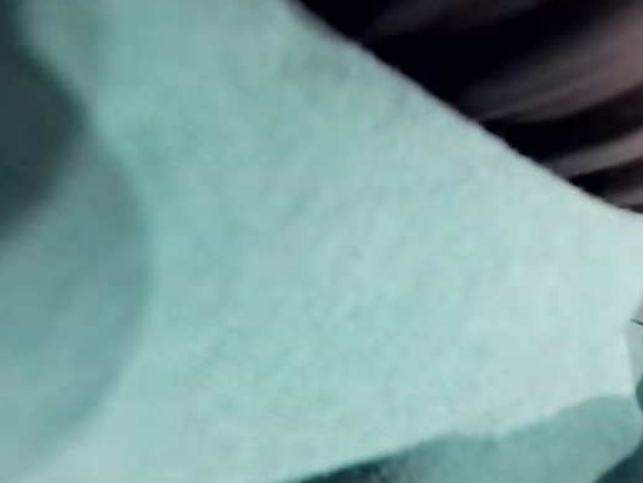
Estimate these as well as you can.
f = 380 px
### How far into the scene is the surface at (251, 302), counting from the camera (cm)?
About 5.0 centimetres.

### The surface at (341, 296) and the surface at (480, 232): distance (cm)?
About 2.5 centimetres.

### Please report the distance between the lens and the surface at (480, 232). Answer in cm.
About 5.8 centimetres.

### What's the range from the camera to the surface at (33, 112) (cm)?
About 4.0 centimetres.

